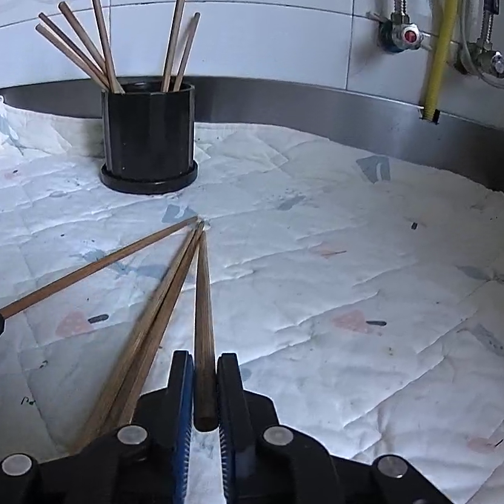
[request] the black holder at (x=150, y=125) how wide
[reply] Best guess: 3.9 inches.
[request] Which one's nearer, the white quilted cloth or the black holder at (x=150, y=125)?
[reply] That would be the white quilted cloth.
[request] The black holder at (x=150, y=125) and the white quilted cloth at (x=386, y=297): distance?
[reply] I'd say 10.6 inches.
